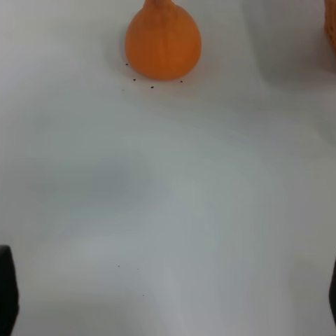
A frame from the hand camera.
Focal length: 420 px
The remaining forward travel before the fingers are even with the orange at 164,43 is 35 cm.
